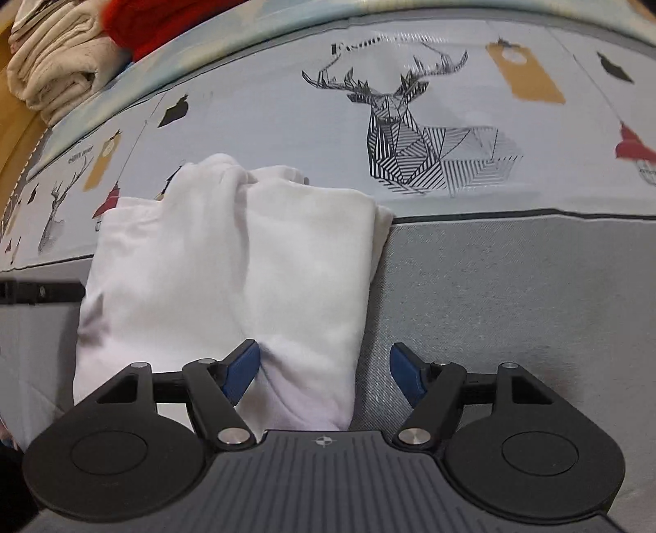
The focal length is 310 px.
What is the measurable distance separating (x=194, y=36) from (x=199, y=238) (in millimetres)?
640

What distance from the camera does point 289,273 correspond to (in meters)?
0.150

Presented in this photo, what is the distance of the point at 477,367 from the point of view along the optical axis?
0.508 feet

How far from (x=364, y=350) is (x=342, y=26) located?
42.5 centimetres

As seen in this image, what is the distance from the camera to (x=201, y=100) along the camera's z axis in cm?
35.0

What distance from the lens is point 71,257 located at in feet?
1.070

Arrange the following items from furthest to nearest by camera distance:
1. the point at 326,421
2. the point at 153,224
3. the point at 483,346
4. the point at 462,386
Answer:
the point at 153,224 → the point at 483,346 → the point at 326,421 → the point at 462,386

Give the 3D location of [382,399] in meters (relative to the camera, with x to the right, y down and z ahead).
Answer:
(0.033, 0.071, 0.165)

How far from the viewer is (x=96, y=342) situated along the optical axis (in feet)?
0.577

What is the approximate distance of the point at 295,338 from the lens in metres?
0.142

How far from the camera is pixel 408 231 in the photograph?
0.196 metres

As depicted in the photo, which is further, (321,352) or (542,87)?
(542,87)

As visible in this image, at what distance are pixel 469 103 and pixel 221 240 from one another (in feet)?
0.773

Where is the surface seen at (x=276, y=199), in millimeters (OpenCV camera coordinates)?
(-27, -43, 167)

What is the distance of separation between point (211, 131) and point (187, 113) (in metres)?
0.089

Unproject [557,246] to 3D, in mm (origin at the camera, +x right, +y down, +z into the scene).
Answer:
(154, -20, 160)

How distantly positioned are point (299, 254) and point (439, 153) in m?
0.142

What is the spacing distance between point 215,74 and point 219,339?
42.0 cm

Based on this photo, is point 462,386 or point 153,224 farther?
point 153,224

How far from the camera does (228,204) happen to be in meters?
0.164

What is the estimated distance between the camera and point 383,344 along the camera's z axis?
0.578 ft

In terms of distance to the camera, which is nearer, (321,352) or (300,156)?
(321,352)

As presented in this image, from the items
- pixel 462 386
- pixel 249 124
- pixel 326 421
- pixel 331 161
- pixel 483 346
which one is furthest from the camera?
pixel 249 124
